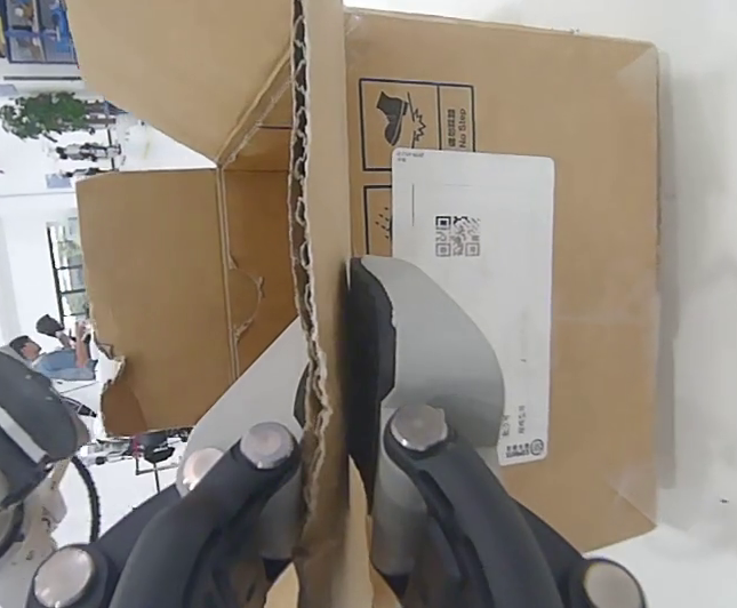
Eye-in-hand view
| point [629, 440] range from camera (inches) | 10.1 |
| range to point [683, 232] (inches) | 10.2 |
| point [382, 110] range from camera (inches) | 7.1 |
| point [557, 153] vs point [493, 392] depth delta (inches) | 4.4 |
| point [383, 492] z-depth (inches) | 3.5 |
